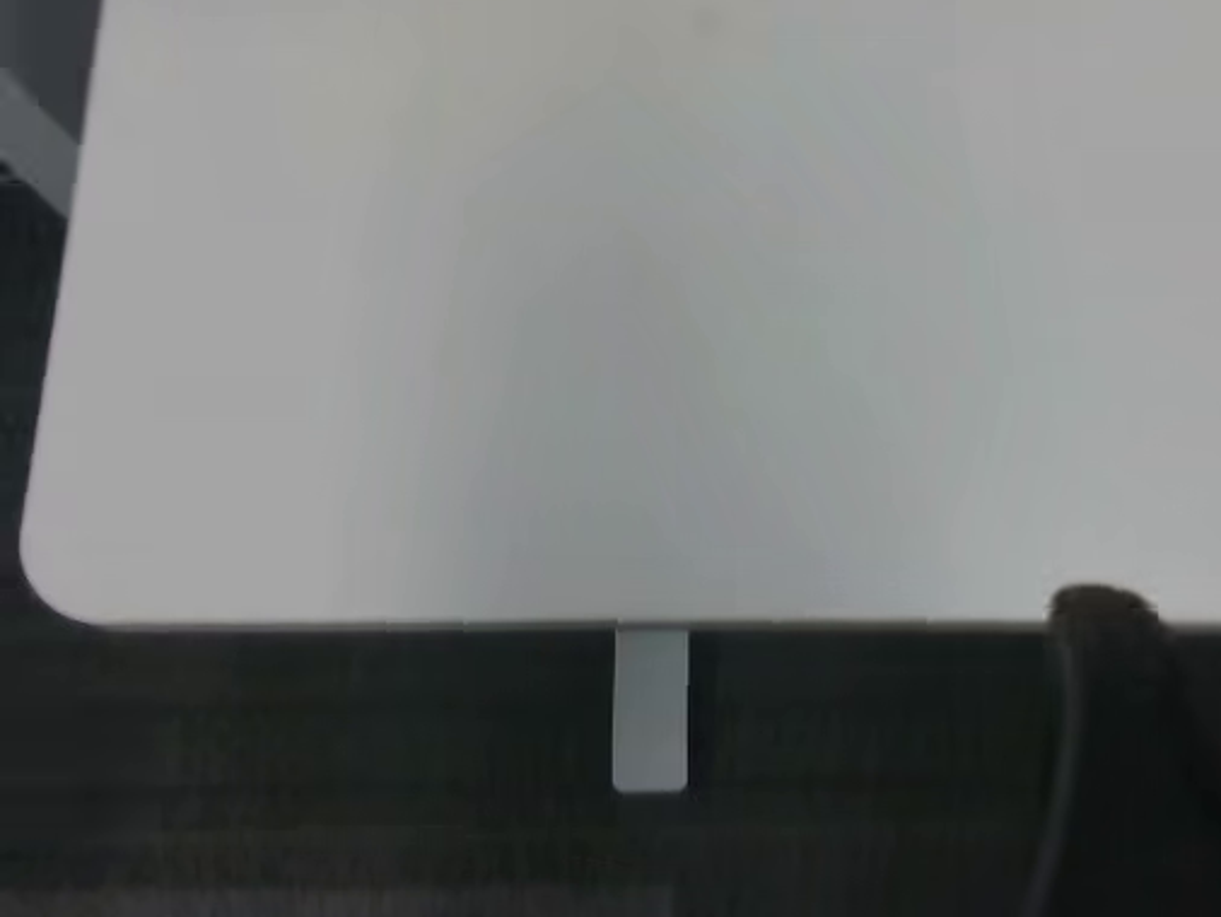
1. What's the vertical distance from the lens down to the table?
Approximately 47.6 cm.
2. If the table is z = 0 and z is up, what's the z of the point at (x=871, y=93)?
Approximately 0.0 cm.
